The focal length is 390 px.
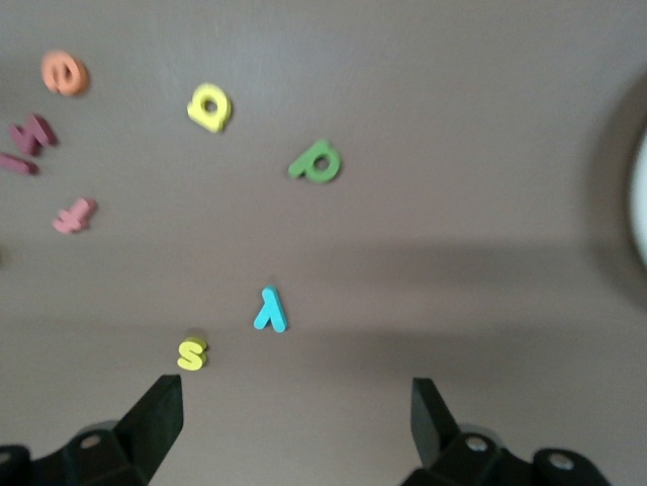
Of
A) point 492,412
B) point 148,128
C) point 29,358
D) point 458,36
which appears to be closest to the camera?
point 458,36

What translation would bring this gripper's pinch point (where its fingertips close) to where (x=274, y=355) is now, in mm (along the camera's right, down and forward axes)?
(-29, 26, 139)

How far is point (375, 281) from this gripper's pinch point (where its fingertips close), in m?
0.133

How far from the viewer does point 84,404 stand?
32.7 centimetres

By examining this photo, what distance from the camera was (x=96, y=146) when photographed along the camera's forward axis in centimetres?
27.9

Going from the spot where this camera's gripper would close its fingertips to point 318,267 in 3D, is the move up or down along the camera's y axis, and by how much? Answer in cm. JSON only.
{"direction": "up", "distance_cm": 4.3}

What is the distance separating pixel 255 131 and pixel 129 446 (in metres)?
0.207

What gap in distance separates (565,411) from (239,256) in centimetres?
27.2

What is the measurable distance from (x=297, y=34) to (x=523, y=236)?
0.665 feet

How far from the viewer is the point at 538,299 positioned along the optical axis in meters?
0.277

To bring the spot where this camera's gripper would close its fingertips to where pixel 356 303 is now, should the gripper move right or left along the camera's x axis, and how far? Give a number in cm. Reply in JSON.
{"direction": "right", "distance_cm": 3.3}

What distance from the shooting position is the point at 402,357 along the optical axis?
0.295 m

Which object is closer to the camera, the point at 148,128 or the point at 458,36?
the point at 458,36

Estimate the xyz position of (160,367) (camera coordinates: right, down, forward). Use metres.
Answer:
(-0.134, 0.098, 0.313)

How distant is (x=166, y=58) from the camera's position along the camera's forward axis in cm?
26.2

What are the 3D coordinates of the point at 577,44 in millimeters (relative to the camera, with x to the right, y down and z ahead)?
(156, -125, 241)

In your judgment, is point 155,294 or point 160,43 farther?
point 155,294

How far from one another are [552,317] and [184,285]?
271 mm

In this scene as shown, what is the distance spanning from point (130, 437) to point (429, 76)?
0.815 feet

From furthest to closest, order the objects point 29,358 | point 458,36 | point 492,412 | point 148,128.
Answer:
point 29,358 → point 492,412 → point 148,128 → point 458,36

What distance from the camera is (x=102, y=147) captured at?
0.914 feet

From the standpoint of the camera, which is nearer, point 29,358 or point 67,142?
point 67,142

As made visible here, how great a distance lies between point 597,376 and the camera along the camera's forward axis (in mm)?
285

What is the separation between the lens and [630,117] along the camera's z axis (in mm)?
247

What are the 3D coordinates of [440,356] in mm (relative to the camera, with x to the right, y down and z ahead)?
(85, 84, 292)

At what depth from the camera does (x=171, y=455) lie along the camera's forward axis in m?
0.331

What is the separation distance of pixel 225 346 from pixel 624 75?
32.9 cm
